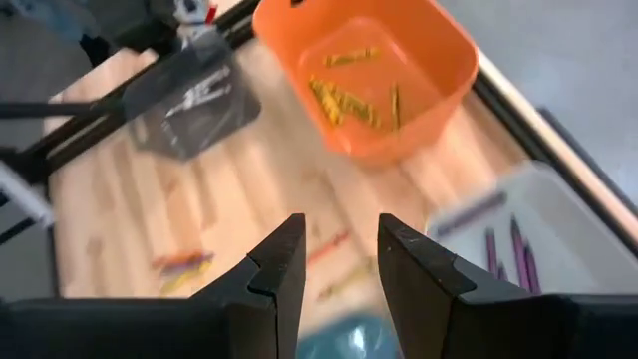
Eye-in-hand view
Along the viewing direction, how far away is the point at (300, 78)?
51.1 centimeters or so.
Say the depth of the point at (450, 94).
Depth: 40.6 centimeters.
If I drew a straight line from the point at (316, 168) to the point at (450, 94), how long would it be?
It comes to 20.3 centimeters.
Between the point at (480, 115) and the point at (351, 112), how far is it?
Roughly 17.4 centimeters.
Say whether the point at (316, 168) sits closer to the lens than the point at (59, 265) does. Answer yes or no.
yes
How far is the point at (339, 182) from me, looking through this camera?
The point at (339, 182) sits about 45.5 centimeters away.
